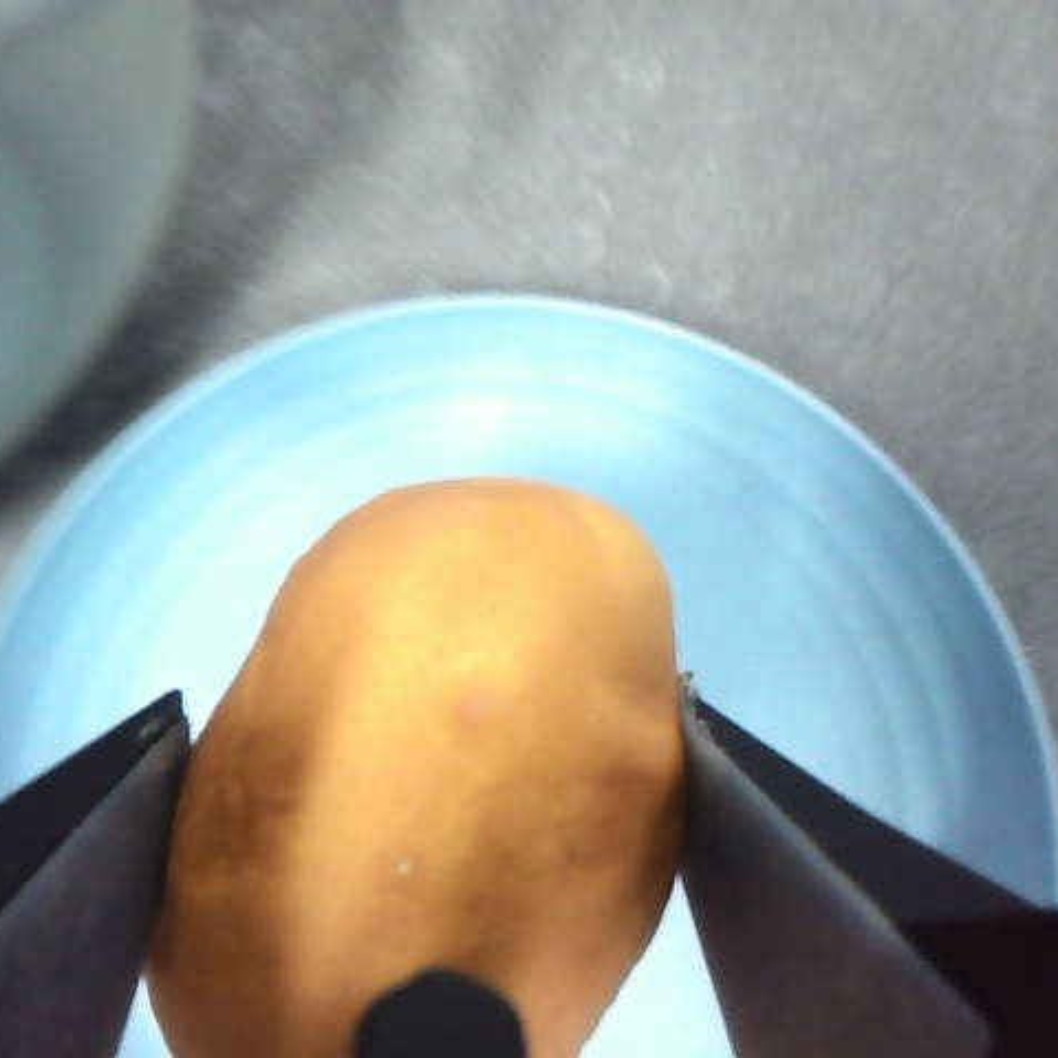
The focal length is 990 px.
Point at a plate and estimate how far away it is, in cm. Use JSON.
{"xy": [840, 622], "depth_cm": 20.6}
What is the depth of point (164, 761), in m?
0.115
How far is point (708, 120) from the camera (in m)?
0.247
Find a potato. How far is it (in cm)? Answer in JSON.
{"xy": [435, 772], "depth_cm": 9.1}
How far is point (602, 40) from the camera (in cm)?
25.6
